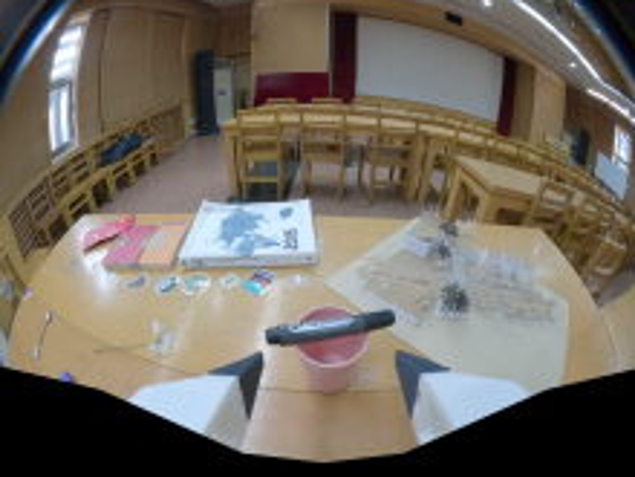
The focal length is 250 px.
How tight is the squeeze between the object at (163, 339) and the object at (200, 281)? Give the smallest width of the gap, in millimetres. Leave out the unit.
92
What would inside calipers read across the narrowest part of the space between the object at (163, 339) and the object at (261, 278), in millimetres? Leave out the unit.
160
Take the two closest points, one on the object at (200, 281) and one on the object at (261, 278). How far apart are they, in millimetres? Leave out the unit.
71
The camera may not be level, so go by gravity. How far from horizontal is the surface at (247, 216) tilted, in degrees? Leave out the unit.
1
